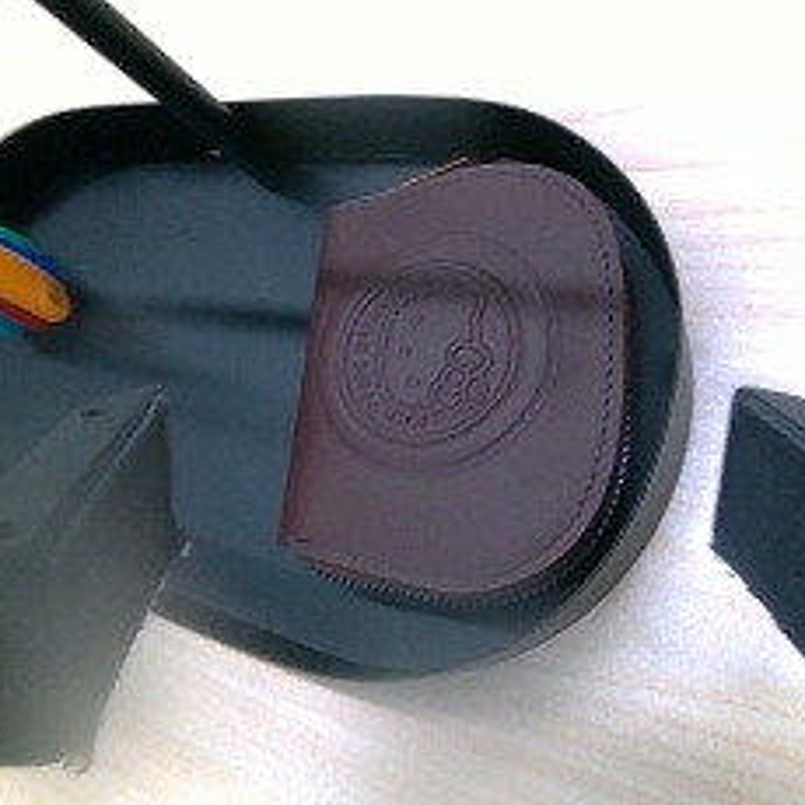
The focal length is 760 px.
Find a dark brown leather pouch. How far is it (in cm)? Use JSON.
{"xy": [463, 421], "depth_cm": 17.5}
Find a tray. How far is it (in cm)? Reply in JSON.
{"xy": [180, 246], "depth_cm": 27.2}
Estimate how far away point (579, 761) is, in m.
0.17
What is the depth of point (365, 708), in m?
0.20
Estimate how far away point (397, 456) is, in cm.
18.0
